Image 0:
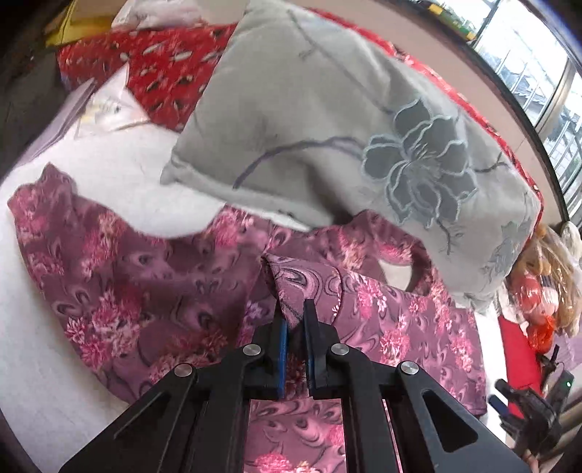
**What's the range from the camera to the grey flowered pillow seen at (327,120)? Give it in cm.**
Estimated at 22.3 centimetres.

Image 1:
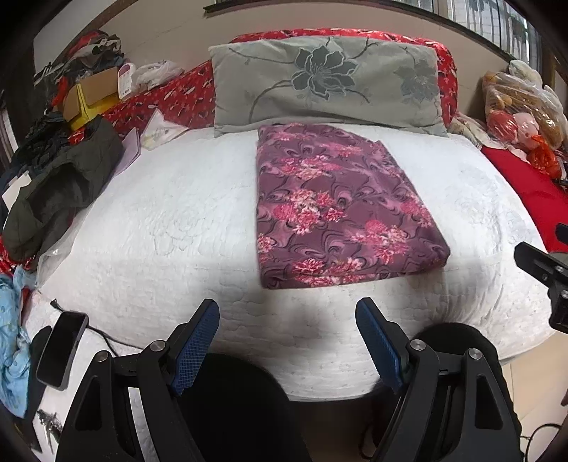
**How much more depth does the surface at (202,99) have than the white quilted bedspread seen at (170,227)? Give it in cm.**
The surface at (202,99) is 26.8 centimetres farther back.

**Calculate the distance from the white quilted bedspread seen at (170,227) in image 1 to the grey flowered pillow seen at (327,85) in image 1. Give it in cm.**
They're about 50.0 centimetres apart.

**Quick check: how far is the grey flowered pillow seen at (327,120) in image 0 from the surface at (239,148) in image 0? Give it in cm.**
I'd say 10.8 centimetres.

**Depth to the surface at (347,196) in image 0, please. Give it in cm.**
About 26.3 centimetres.

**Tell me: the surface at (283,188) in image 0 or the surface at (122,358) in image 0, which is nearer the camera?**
The surface at (122,358) in image 0 is nearer.

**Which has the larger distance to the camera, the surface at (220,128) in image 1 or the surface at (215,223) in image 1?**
The surface at (220,128) in image 1, I'd say.

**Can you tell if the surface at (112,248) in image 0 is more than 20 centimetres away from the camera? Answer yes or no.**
no

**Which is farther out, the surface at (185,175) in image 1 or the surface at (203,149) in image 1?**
It's the surface at (203,149) in image 1.

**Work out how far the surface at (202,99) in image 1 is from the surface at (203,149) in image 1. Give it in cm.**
That's roughly 27.1 centimetres.

